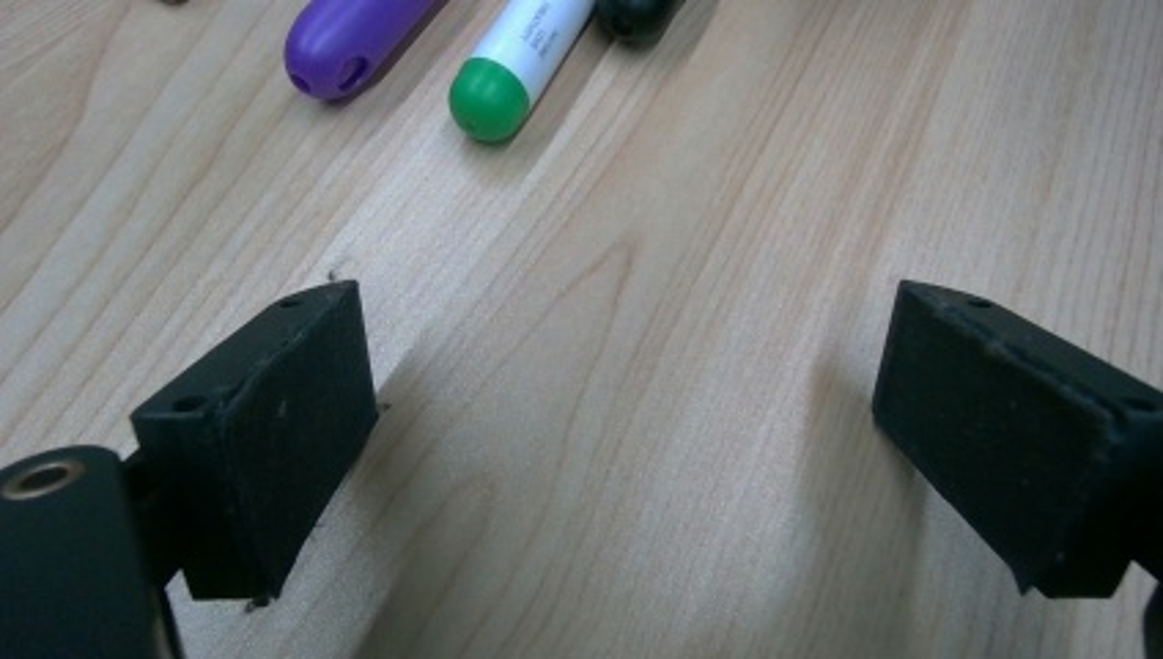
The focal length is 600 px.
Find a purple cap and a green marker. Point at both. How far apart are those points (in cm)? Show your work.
Purple cap: pixel (344, 34), depth ≈ 11.4 cm
Green marker: pixel (506, 72), depth ≈ 11.0 cm
Gap across the image ≈ 3.3 cm
Depth gap = 11.4 - 11.0 = 0.4 cm
Straight-line distance = sqrt(gap across the image^2 + depth gap^2) = sqrt(3.3^2 + 0.4^2) = 3.3 cm
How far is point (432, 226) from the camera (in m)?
0.113
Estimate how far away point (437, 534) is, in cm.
9.1
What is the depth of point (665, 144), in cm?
12.1
